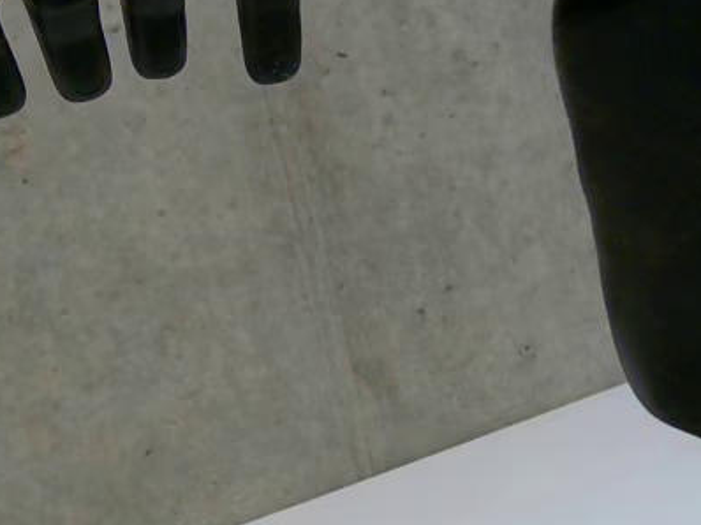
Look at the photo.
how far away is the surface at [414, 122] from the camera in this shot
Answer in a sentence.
The z-distance from the camera to the surface at [414, 122] is 28.5 inches.
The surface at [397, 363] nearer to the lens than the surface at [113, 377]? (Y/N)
N.
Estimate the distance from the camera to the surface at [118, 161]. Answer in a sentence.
The z-distance from the camera to the surface at [118, 161] is 24.5 inches.
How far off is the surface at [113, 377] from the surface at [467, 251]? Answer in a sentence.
The 3D distance between the surface at [467, 251] and the surface at [113, 377] comes to 15.1 inches.
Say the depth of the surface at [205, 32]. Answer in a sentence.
From where the picture was taken, the surface at [205, 32] is about 25.4 inches away.
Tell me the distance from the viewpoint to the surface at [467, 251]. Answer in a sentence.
The image puts the surface at [467, 251] at a depth of 29.5 inches.
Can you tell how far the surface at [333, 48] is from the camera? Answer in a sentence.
From the viewpoint of this photo, the surface at [333, 48] is 27.2 inches away.
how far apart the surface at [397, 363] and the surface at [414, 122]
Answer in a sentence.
The surface at [397, 363] and the surface at [414, 122] are 9.8 inches apart.
